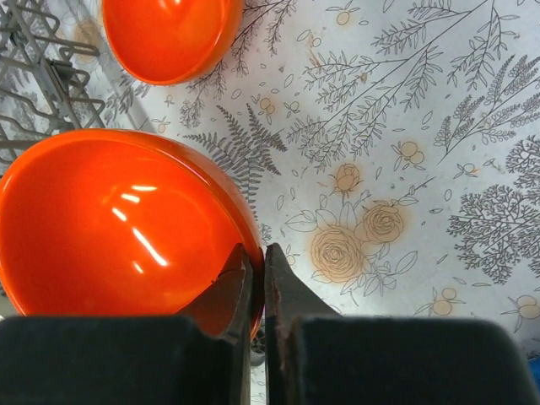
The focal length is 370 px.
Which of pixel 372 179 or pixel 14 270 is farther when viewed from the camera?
pixel 372 179

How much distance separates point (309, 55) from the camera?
257mm

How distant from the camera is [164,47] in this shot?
0.877 ft

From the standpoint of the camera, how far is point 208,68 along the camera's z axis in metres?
0.245

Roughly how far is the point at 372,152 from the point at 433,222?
60mm

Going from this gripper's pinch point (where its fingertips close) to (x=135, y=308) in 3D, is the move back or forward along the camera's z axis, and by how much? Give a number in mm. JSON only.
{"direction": "forward", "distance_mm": 25}

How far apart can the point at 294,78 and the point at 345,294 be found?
16.2cm

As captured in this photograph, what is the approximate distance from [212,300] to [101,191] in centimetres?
10.1

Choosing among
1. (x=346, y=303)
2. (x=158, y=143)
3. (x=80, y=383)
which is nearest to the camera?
(x=80, y=383)

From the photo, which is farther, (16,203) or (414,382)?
(16,203)

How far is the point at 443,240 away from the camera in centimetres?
23.5

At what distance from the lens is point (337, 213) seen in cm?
26.5

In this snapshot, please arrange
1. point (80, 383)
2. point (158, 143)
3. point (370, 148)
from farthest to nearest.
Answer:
point (370, 148) → point (158, 143) → point (80, 383)

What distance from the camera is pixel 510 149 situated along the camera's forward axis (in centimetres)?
21.3

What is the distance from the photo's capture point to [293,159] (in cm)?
27.4

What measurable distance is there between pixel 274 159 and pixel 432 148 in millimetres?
110

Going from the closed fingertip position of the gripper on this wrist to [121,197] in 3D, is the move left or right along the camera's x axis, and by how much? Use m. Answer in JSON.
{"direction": "left", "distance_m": 0.064}

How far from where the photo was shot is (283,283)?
9.8cm

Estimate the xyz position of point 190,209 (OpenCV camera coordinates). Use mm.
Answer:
(-37, 3, 167)

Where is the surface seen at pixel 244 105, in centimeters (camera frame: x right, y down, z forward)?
(-2.0, -7.6, 28.6)

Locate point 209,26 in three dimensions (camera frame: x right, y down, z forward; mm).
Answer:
(-44, -126, 262)

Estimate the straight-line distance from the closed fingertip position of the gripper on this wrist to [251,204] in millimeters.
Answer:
148

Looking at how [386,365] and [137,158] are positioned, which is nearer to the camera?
[386,365]

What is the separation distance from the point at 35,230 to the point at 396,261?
0.698 feet

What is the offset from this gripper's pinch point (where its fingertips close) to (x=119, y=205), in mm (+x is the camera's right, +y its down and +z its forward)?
(-65, -19, 18)

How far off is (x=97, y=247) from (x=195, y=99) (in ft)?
0.572

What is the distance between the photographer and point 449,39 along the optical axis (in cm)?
21.8
